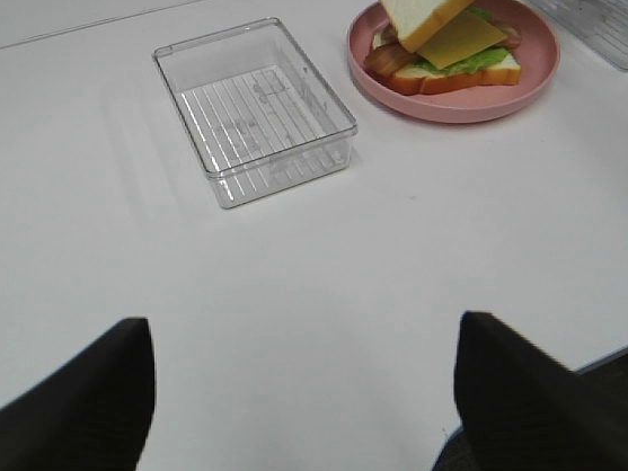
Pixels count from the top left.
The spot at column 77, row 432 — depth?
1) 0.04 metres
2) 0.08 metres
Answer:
2) 0.08 metres
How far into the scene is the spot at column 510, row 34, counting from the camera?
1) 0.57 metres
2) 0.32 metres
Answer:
1) 0.57 metres
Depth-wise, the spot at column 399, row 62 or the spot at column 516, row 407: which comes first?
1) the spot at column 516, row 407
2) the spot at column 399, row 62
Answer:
1) the spot at column 516, row 407
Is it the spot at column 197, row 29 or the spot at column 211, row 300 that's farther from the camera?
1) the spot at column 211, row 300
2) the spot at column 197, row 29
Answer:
2) the spot at column 197, row 29
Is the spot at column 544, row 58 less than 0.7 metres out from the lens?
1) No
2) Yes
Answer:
2) Yes
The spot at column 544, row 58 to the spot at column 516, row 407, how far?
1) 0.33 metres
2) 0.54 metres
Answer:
2) 0.54 metres
